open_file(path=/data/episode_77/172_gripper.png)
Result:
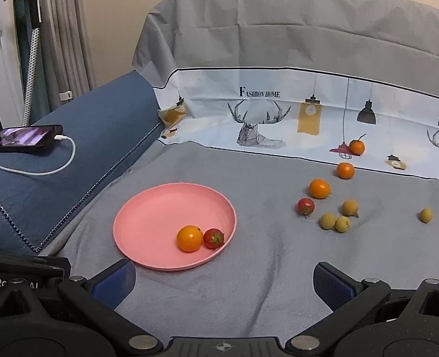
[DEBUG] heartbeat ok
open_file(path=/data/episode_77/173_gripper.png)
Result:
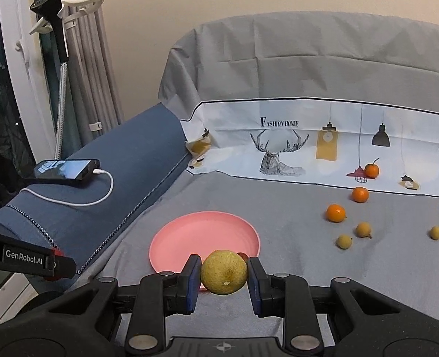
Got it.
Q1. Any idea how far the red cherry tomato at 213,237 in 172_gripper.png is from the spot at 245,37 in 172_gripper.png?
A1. The actual distance between the red cherry tomato at 213,237 in 172_gripper.png and the spot at 245,37 in 172_gripper.png is close to 56.1 cm.

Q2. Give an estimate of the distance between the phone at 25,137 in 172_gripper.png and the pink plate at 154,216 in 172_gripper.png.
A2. A straight line from the phone at 25,137 in 172_gripper.png to the pink plate at 154,216 in 172_gripper.png would be 27.6 cm long.

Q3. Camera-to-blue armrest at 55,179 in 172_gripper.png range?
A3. The distance from the camera to the blue armrest at 55,179 in 172_gripper.png is 39.2 cm.

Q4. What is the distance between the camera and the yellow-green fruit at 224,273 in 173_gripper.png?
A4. The yellow-green fruit at 224,273 in 173_gripper.png lies at roughly 12.6 cm from the camera.

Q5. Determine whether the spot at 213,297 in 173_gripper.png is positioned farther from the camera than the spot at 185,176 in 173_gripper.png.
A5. no

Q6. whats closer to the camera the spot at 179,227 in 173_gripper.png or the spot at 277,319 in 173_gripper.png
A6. When the spot at 179,227 in 173_gripper.png and the spot at 277,319 in 173_gripper.png are compared by distance to the camera, the closer is the spot at 277,319 in 173_gripper.png.

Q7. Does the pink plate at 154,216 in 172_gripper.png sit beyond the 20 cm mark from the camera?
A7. yes

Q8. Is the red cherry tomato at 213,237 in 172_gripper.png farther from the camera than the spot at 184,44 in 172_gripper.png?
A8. no

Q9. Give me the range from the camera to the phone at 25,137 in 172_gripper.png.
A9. The camera's distance to the phone at 25,137 in 172_gripper.png comes out to 39.1 cm.

